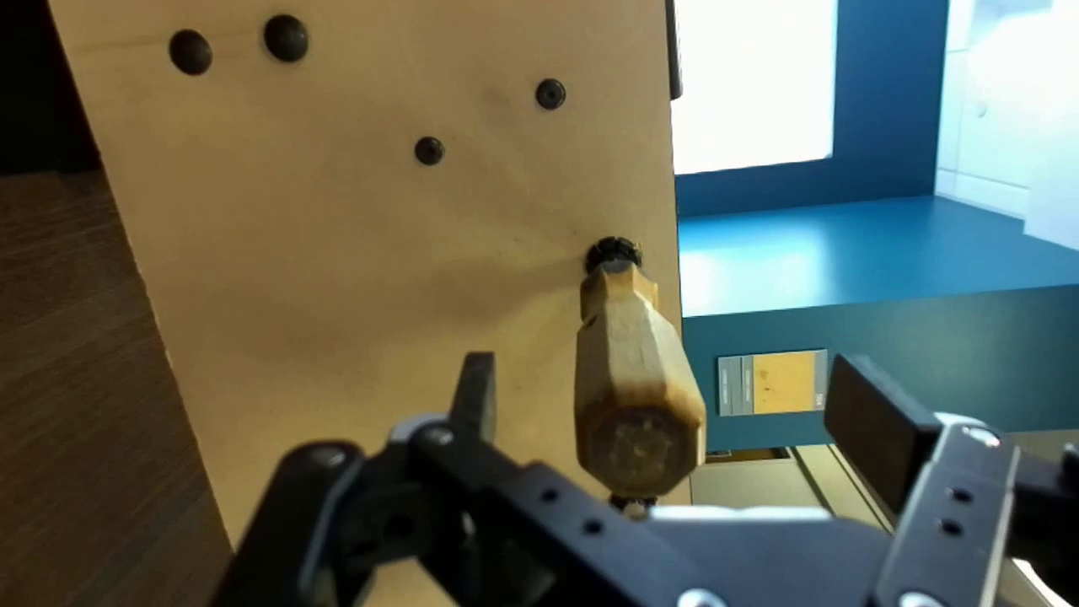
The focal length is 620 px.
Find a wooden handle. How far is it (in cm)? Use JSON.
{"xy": [638, 403], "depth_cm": 15.6}
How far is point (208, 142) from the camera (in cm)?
32.2
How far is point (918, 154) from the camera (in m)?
3.50
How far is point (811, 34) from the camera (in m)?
3.42
